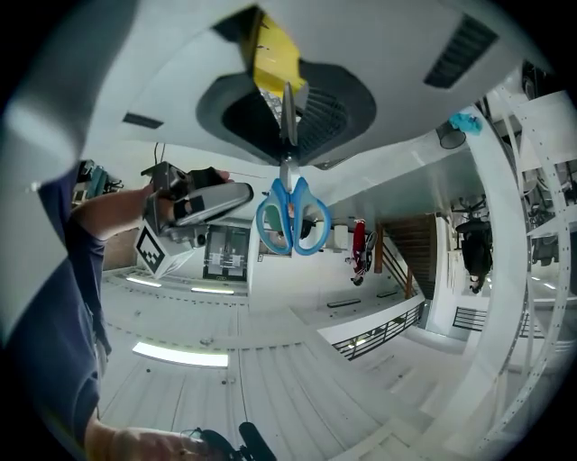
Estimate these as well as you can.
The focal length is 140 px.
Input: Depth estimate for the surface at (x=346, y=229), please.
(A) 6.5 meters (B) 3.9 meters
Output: B
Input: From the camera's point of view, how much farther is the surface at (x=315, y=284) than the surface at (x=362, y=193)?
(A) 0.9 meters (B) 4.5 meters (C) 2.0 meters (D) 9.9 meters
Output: C
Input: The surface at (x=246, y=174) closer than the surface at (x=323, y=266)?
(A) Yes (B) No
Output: A
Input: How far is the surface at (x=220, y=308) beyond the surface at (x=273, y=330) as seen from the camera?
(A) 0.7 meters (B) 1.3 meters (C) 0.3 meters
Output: A
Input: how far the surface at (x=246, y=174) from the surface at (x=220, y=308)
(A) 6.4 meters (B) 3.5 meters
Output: B
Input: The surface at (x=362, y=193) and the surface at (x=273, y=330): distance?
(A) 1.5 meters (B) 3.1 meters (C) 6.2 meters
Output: B
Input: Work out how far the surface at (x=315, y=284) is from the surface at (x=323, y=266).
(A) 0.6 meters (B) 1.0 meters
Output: A
